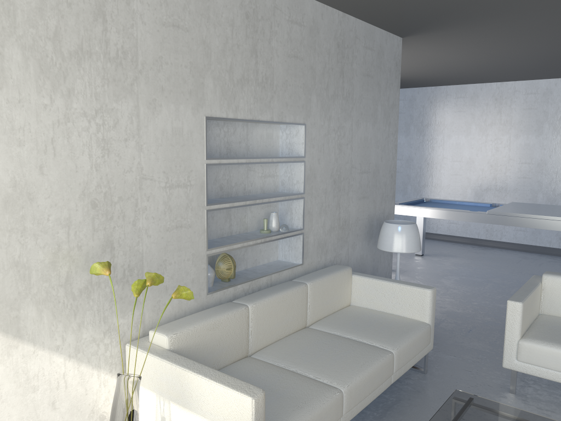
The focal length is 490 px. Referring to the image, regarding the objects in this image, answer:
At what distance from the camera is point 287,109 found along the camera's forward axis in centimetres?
315

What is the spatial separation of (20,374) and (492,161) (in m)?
7.07

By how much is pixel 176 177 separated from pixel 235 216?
76 centimetres

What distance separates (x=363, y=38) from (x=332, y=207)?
1371mm

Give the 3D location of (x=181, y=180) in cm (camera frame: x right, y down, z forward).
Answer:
(-51, -15, 250)

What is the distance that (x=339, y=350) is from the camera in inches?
108

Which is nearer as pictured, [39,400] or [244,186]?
[39,400]

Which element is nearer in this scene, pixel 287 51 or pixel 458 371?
pixel 287 51

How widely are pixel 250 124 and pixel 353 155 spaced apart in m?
1.05

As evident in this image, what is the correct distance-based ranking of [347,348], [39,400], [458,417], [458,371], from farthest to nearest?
1. [458,371]
2. [347,348]
3. [458,417]
4. [39,400]

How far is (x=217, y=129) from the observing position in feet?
9.75

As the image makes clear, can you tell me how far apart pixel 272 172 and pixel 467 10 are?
182 cm

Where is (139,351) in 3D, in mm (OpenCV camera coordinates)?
(-641, 641, 2218)

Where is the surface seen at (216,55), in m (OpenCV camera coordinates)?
(-0.35, -0.84, 2.62)

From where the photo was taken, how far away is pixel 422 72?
640 cm

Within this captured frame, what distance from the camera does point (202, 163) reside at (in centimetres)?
261

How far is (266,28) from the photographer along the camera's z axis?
9.58 feet

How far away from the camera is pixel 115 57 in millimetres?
2146

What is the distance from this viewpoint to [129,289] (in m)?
2.31

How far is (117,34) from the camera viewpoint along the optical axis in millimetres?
2144

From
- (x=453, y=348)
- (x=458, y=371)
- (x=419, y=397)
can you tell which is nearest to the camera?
(x=419, y=397)

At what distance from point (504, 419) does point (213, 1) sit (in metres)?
2.60
